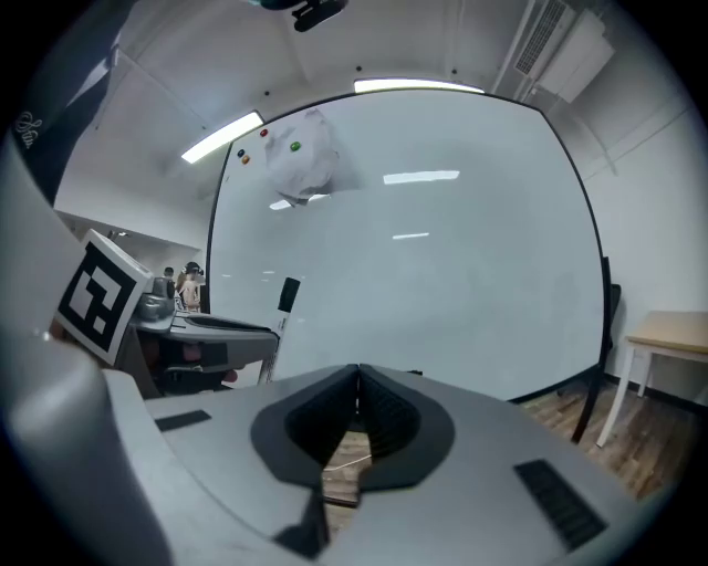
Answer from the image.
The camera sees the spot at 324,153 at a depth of 323 millimeters.
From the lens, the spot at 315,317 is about 345 millimeters away.
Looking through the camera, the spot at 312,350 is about 343 millimeters away.
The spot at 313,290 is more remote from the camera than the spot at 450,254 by 52 millimeters.
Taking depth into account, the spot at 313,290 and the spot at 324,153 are 316 millimeters apart.
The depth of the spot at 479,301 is 281 millimeters.
